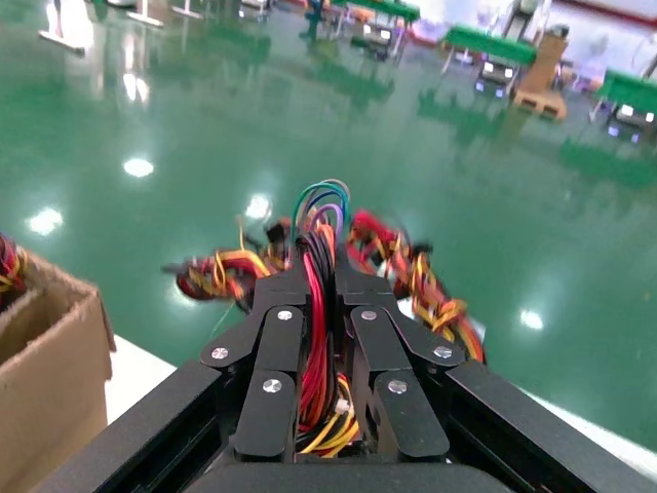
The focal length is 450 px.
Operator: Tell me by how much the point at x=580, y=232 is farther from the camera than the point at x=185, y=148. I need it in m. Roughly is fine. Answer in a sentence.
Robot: My estimate is 0.5 m.
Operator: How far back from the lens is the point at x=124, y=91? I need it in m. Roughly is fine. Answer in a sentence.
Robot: The camera is 3.1 m from the point at x=124, y=91.
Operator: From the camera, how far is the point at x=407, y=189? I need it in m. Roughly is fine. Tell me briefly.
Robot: Maybe 3.1 m.
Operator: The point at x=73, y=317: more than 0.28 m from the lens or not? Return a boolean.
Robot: true
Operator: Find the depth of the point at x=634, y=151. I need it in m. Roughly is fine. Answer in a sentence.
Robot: Its depth is about 4.9 m.
